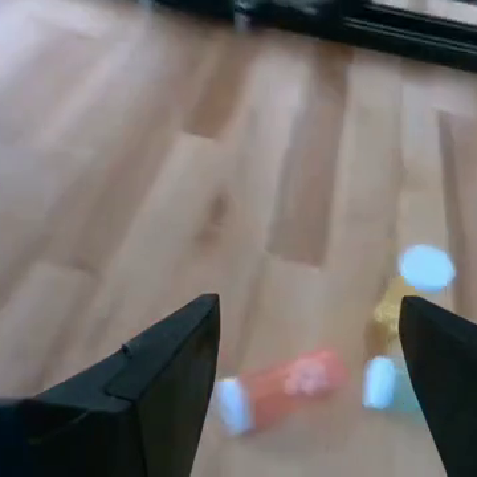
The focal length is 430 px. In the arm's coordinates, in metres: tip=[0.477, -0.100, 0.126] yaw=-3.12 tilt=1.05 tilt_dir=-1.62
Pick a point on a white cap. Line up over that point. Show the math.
White cap: pixel (233, 404)
Where the gripper would land: (264, 453)
Offset right in the picture ≈ -0.018 m
Offset up in the picture ≈ 0.017 m
Picture right, in the arm's axes = (cos(yaw), sin(yaw)) = (cos(-3.12), sin(-3.12)) = (-1.000, -0.022)
Picture up, in the arm's axes = (-sin(yaw), cos(yaw)) = (0.022, -1.000)
Move = offset right · picture right + offset up · picture up = -0.018 · (-1.000, -0.022) + 0.017 · (0.022, -1.000) = (0.018, -0.017) m
Goal = tip + move = (0.477, -0.100) + (0.018, -0.017) = (0.495, -0.117) m
Length of the move = √(0.018² + (-0.017)²) = 0.025 m
Lined up already (within 0.02 m)? 0.025 ≥ 0.02, so no
